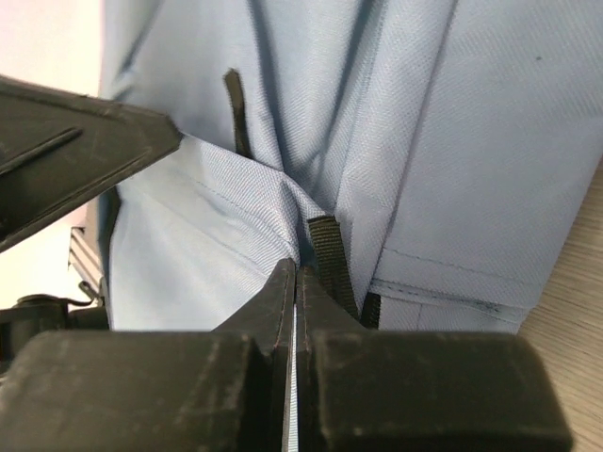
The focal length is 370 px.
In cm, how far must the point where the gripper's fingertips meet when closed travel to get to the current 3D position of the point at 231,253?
3.8

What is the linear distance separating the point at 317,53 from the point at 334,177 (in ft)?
0.147

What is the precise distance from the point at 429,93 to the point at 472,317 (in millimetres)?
79

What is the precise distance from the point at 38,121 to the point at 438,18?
142mm

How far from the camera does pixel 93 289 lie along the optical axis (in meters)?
0.558

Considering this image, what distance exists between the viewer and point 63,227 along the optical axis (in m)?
0.709

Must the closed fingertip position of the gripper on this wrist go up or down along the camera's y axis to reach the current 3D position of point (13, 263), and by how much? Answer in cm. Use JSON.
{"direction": "down", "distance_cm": 5.1}

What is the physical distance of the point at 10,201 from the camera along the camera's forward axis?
0.136 metres

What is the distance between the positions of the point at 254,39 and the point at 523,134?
105 mm

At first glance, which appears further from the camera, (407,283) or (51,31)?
(51,31)

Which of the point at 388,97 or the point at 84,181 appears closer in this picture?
the point at 388,97

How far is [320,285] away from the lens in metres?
0.116

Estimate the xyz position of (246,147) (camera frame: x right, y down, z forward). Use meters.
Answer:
(-0.023, -0.032, 0.153)

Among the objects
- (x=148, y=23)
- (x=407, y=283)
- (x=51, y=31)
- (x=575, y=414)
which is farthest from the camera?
(x=51, y=31)

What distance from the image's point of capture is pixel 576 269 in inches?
6.24

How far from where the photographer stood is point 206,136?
181 mm

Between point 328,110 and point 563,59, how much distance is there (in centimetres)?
7.2

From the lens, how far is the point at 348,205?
0.425 ft

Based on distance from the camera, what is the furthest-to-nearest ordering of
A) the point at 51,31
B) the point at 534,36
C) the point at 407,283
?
the point at 51,31 → the point at 407,283 → the point at 534,36

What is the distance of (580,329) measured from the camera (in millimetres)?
157

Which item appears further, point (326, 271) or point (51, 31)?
point (51, 31)

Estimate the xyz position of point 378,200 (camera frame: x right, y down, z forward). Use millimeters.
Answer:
(26, -9, 125)

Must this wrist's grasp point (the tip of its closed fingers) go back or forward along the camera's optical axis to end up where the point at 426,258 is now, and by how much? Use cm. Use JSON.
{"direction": "back", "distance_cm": 2.2}

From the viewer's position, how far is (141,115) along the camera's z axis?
0.483 ft

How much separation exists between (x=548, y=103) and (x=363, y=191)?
6.1 centimetres

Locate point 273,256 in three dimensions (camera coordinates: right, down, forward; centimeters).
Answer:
(-1.2, 1.3, 15.1)

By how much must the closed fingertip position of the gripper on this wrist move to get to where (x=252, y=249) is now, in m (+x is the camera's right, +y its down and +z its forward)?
(-0.019, -0.008, 0.010)
